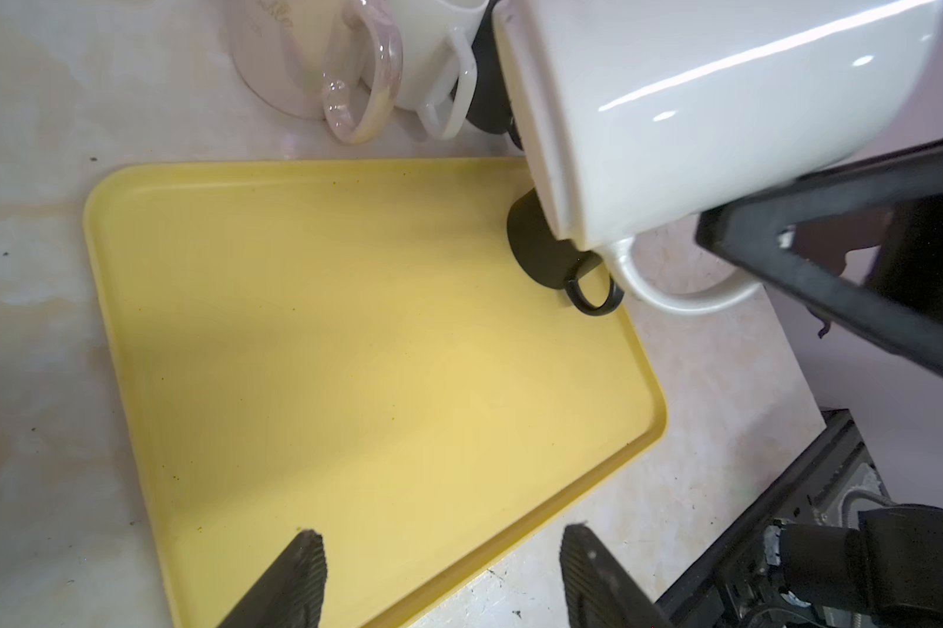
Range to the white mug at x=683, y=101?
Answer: 9 cm
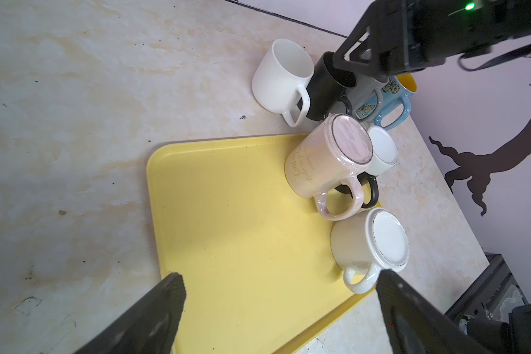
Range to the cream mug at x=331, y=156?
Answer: 26 cm
